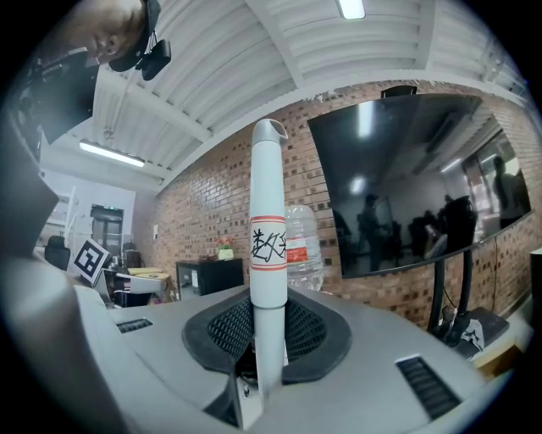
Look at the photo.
Checking: how far is the surface at x=175, y=217 from my camera right now? Answer: Approx. 1.86 m.
What's the range from the camera to the surface at x=172, y=130? Answer: Approx. 1.55 m.
Looking at this photo, what's the depth of the surface at x=192, y=127? Answer: Approx. 1.52 m.
